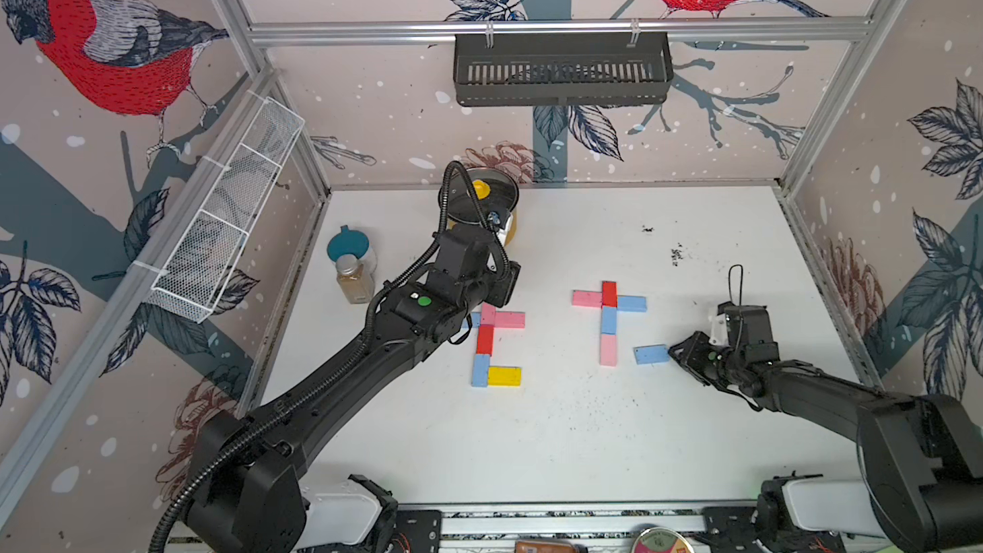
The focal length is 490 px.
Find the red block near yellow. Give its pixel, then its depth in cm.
(609, 296), 101.9 cm
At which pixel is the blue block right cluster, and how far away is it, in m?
(639, 304), 1.000 m
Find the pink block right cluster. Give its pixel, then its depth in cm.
(580, 298), 101.5 cm
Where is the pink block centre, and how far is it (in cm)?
(503, 318), 98.0 cm
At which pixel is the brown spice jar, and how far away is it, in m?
(355, 275), 0.963 m
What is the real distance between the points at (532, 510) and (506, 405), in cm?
17.4
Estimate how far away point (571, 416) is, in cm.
86.8
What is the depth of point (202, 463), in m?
0.419
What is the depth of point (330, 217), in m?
1.192
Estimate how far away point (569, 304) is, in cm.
101.1
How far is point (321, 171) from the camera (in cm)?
123.5
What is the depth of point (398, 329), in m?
0.542
